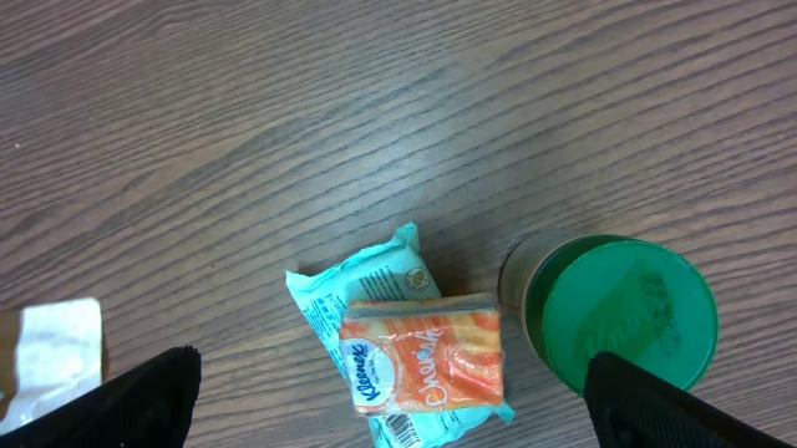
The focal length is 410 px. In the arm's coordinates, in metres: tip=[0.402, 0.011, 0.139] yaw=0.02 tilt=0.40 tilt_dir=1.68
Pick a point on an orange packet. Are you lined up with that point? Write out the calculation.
Orange packet: at (419, 346)
Going straight down, the gripper lands at: (403, 284)
Offset right in the image ~ 0.007 m
Offset up in the image ~ -0.025 m
Image right, in the arm's axes = (cos(yaw), sin(yaw)) = (cos(0.02), sin(0.02)) = (1.000, 0.020)
Image up, in the arm's axes = (-sin(yaw), cos(yaw)) = (-0.020, 1.000)
Move = offset right * image right + offset up * image up = 0.007 * (1.000, 0.020) + (-0.025) * (-0.020, 1.000) = (0.007, -0.025) m
New position = tip + move = (0.402, 0.011) + (0.007, -0.025) = (0.409, -0.014) m
Distance to move = sqrt(0.007**2 + (-0.025)**2) = 0.026 m
Lined up (within 0.02 m)? 0.026 >= 0.02, so no
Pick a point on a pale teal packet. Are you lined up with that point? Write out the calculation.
Pale teal packet: at (382, 274)
Going straight down, the gripper lands at: (403, 284)
Offset right in the image ~ -0.011 m
Offset up in the image ~ 0.005 m
Image right, in the arm's axes = (cos(yaw), sin(yaw)) = (cos(0.02), sin(0.02)) = (1.000, 0.020)
Image up, in the arm's axes = (-sin(yaw), cos(yaw)) = (-0.020, 1.000)
Move = offset right * image right + offset up * image up = -0.011 * (1.000, 0.020) + 0.005 * (-0.020, 1.000) = (-0.011, 0.005) m
New position = tip + move = (0.402, 0.011) + (-0.011, 0.005) = (0.391, 0.016) m
Distance to move = sqrt((-0.011)**2 + 0.005**2) = 0.012 m
Lined up (within 0.02 m)? 0.012 < 0.02, so yes
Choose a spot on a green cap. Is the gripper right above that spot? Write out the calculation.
Green cap: at (629, 304)
Going straight down, the gripper lands at: (403, 284)
Offset right in the image ~ 0.086 m
Offset up in the image ~ 0.003 m
Image right, in the arm's axes = (cos(yaw), sin(yaw)) = (cos(0.02), sin(0.02)) = (1.000, 0.020)
Image up, in the arm's axes = (-sin(yaw), cos(yaw)) = (-0.020, 1.000)
Move = offset right * image right + offset up * image up = 0.086 * (1.000, 0.020) + 0.003 * (-0.020, 1.000) = (0.086, 0.005) m
New position = tip + move = (0.402, 0.011) + (0.086, 0.005) = (0.488, 0.016) m
Distance to move = sqrt(0.086**2 + 0.005**2) = 0.086 m
Lined up (within 0.02 m)? 0.086 >= 0.02, so no
